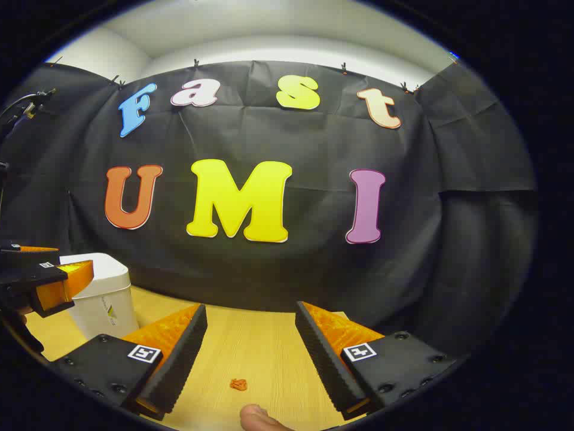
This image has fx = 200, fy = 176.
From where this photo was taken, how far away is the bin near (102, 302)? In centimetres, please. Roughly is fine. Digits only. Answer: 21
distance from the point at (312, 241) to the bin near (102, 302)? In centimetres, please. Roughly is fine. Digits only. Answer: 64
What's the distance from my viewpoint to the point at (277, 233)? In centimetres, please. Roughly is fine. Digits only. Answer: 63
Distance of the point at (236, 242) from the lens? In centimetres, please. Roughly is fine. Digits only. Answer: 62
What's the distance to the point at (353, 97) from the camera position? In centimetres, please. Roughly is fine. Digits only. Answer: 72
